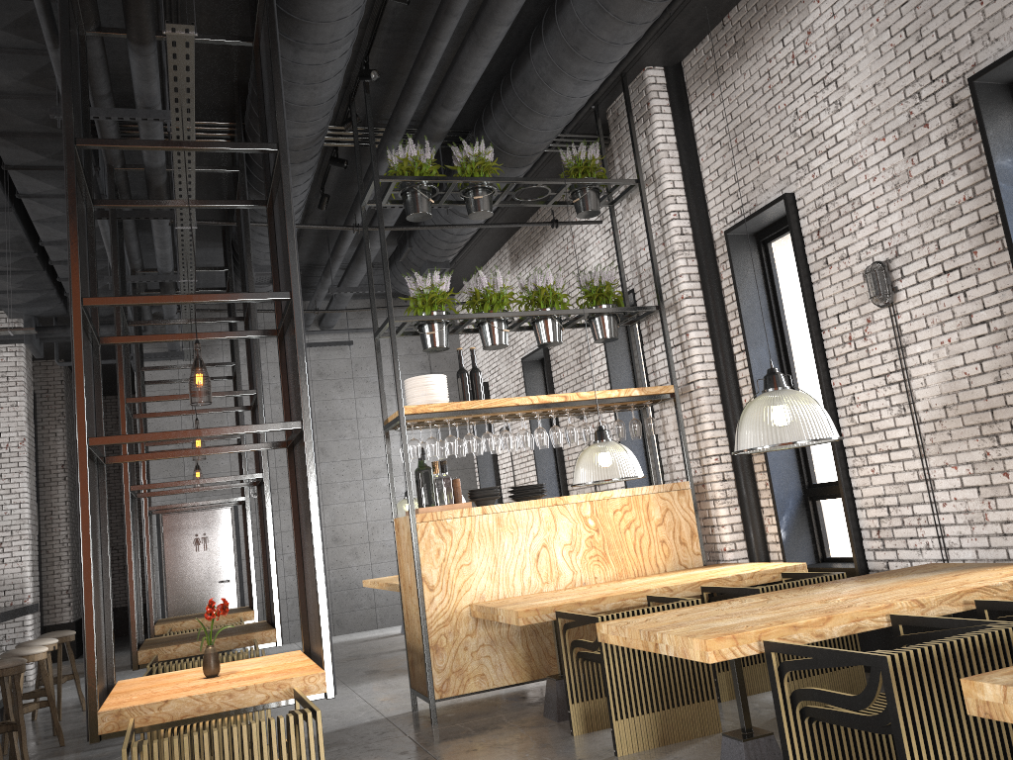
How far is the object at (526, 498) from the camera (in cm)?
687.4
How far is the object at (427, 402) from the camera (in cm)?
679.0
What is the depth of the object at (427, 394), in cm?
680.2
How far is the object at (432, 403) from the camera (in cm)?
678.5
